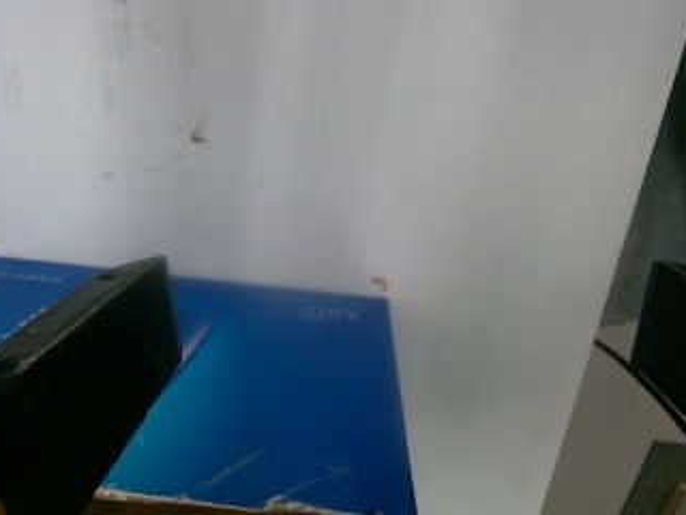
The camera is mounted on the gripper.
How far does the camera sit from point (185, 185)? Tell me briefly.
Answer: Somewhere near 271 mm.
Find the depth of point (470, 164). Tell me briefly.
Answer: Somewhere near 262 mm.
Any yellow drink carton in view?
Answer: no
